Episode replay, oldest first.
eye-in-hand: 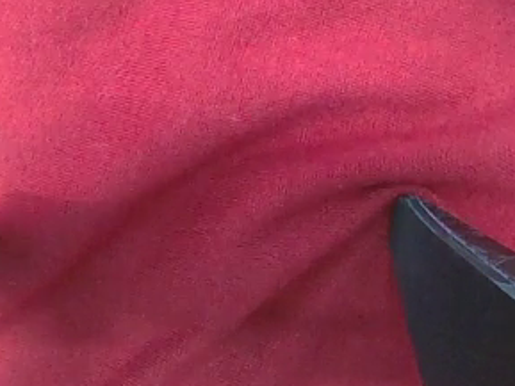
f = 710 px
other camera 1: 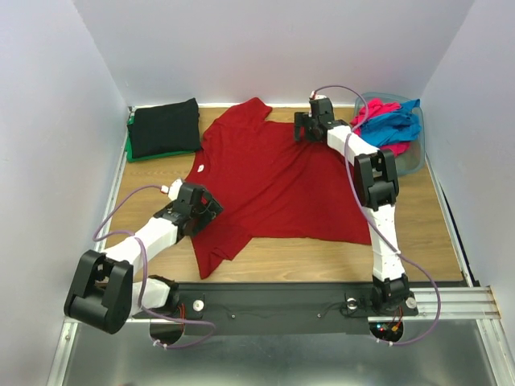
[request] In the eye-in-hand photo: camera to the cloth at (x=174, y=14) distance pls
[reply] Approximately 15.0 cm
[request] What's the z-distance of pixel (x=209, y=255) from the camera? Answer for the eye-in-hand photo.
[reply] Approximately 15.7 cm
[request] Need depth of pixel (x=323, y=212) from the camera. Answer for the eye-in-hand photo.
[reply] Approximately 15.4 cm
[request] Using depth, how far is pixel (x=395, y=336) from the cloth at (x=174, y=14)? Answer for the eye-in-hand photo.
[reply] Approximately 8.5 cm
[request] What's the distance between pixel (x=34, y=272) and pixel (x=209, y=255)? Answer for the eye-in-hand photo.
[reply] Approximately 4.0 cm
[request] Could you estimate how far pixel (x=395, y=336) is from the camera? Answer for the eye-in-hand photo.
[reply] Approximately 15.9 cm
